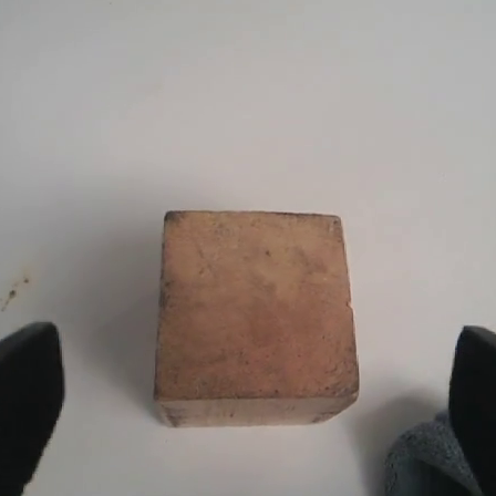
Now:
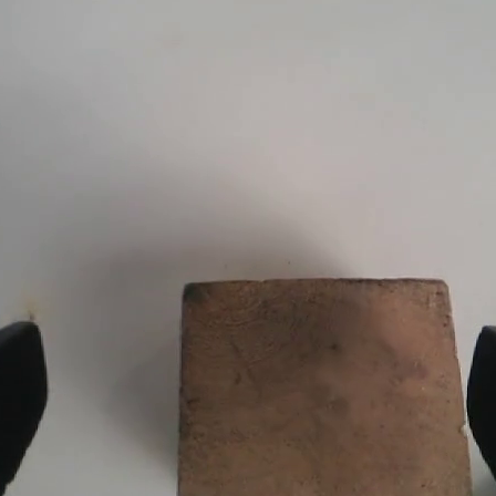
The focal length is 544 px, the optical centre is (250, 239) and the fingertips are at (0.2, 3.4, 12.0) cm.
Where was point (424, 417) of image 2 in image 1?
[325, 296]
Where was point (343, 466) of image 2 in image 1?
[271, 325]
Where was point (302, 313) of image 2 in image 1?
[246, 232]
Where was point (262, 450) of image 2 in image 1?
[217, 314]
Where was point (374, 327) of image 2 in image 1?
[293, 241]
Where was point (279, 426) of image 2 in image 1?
[229, 299]
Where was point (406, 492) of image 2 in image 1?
[312, 341]
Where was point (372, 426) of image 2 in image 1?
[291, 301]
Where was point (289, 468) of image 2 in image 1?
[235, 326]
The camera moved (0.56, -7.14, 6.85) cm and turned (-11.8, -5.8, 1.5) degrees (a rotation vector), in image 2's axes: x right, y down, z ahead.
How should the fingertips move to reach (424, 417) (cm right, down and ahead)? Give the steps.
In image 1: (325, 296)
Lens distortion: small
Corrected for the turn = (325, 296) rotated by (11.8, 5.8, -1.5) degrees = (382, 181)
Parallax in y = 181 - 417 = -236 px
Pixels from centre = 181 - 239 = -58 px
Depth = (focal length * move down - pixels from centre * move ahead) / parallax = (544 * (-7.14) - (-58) * 6.85) / (-236) = (-3884.16 - (-397.3)) / (-236) = -3486.86 / (-236) = 14.8 cm
Right of the camera = (x - centre x) * depth / focal length = (424 - 250) * 14.8 / 544 = 4.7 cm
Down from the camera = (y - centre y) * depth / focal length = (417 - 239) * 14.8 / 544 = 4.8 cm
From the fingertips = (right, down, depth) - fingertips = (4.7, 4.8, 14.8) - (0.2, 3.4, 12.0) = (4.5, 1.4, 2.8) cm
Between the fingers? no
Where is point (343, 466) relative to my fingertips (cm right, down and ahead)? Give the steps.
In image 1: (271, 325)
Lens distortion: small
Corrected for the turn = (271, 325) rotated by (11.8, 5.8, -1.5) degrees = (327, 211)
Parallax in y = 211 - 466 = -255 px
Pixels from centre = 211 - 239 = -28 px
Depth = (focal length * move down - pixels from centre * move ahead) / parallax = (544 * (-7.14) - (-28) * 6.85) / (-255) = (-3884.16 - (-191.8)) / (-255) = -3692.36 / (-255) = 14.5 cm
Right of the camera = (x - centre x) * depth / focal length = (343 - 250) * 14.5 / 544 = 2.5 cm
Down from the camera = (y - centre y) * depth / focal length = (466 - 239) * 14.5 / 544 = 6.1 cm
From the fingertips = (right, down, depth) - fingertips = (2.5, 6.1, 14.5) - (0.2, 3.4, 12.0) = (2.3, 2.7, 2.5) cm
Between the fingers? no
